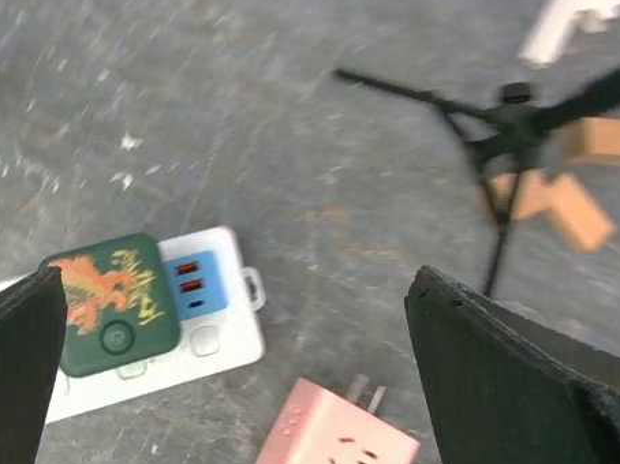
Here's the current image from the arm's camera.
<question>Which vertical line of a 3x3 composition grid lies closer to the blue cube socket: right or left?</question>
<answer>left</answer>
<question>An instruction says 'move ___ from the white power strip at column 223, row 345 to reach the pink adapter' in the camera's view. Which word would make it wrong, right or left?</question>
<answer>left</answer>
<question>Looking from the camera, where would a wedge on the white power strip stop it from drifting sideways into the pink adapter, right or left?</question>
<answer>right</answer>
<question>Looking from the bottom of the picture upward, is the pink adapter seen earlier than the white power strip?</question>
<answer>yes</answer>
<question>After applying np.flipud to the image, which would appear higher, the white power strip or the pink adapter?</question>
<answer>the pink adapter</answer>
